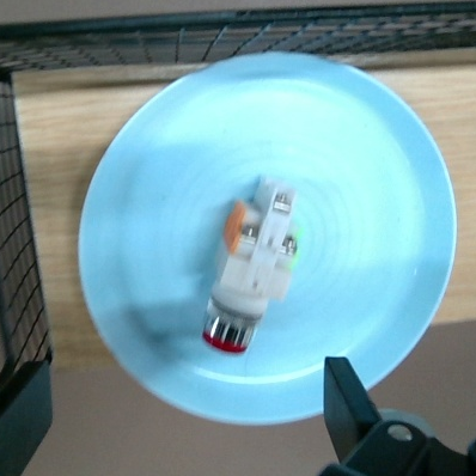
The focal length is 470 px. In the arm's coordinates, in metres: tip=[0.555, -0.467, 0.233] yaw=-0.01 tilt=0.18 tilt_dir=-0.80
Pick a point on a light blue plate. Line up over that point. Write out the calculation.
Light blue plate: at (301, 120)
Going straight down, the gripper lands at: (180, 283)
Gap right in the image ≈ 0.063 m
Gap up in the image ≈ 0.082 m
Image right, in the arm's axes = (cos(yaw), sin(yaw)) = (cos(-0.01), sin(-0.01)) = (1.000, -0.010)
Image up, in the arm's axes = (-sin(yaw), cos(yaw)) = (0.010, 1.000)
Move = gap right * image right + gap up * image up = 0.063 * (1.000, -0.010) + 0.082 * (0.010, 1.000) = (0.064, 0.081) m
Goal = tip + move = (0.555, -0.467) + (0.064, 0.081) = (0.619, -0.386) m
Length of the move = sqrt(0.064^2 + 0.081^2) = 0.103 m
Lined up before the move (within 0.02 m)? 0.103 >= 0.02, so no
